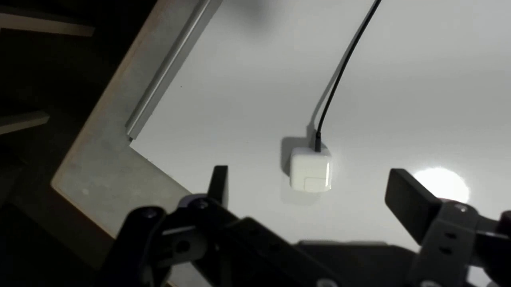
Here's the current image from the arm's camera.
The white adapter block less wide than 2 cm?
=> nope
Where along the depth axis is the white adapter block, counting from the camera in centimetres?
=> 32.1 cm.
